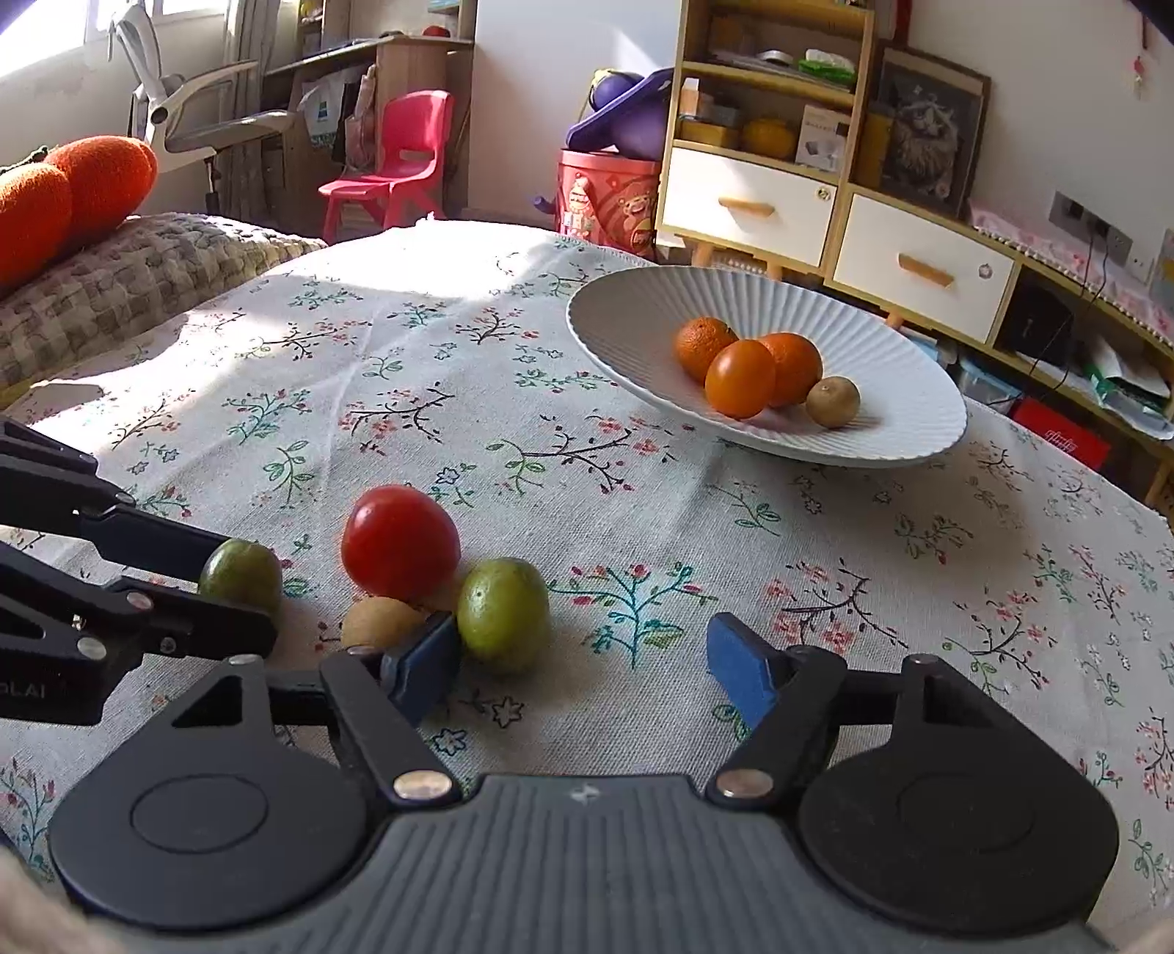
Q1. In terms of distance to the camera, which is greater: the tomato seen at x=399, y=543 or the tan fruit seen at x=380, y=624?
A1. the tomato

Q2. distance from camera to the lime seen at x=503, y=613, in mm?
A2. 136 millimetres

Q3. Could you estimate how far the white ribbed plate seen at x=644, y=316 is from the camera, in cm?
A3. 29.2 centimetres

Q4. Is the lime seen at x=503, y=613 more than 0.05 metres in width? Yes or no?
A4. no

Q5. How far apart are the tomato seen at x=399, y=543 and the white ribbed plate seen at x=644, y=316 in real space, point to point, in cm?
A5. 20.2 centimetres

